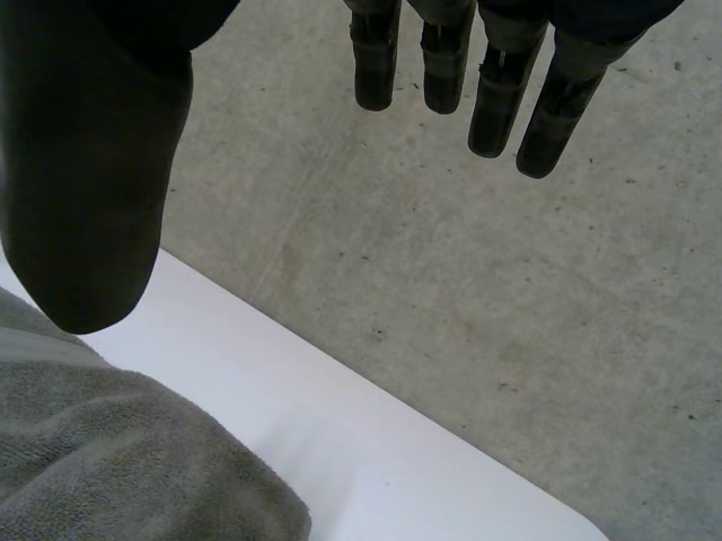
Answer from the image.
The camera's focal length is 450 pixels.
Operator: i need the depth for pixel (232, 149)
Answer in centimeters. Just the number.
Robot: 72
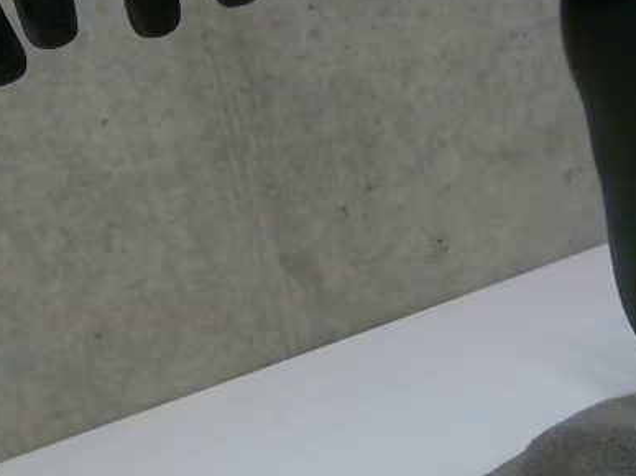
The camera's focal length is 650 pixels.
Operator: i need the depth for pixel (196, 457)
Answer in centimeters. Just the number.
Robot: 61
